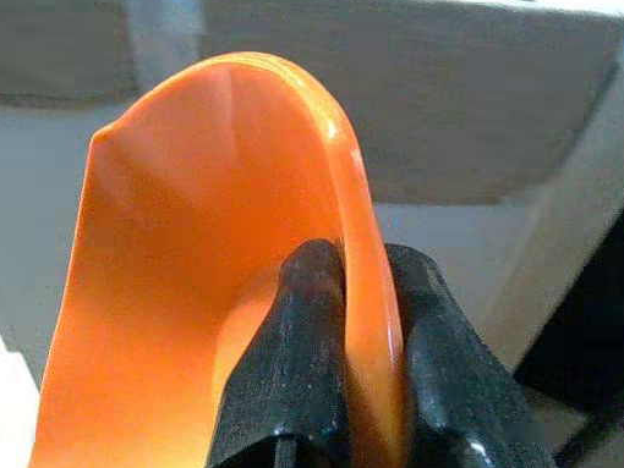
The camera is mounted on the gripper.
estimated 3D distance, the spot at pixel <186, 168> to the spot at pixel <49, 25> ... 22 centimetres
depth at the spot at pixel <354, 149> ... 8 centimetres
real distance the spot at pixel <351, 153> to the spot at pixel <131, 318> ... 13 centimetres
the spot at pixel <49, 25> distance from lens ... 30 centimetres
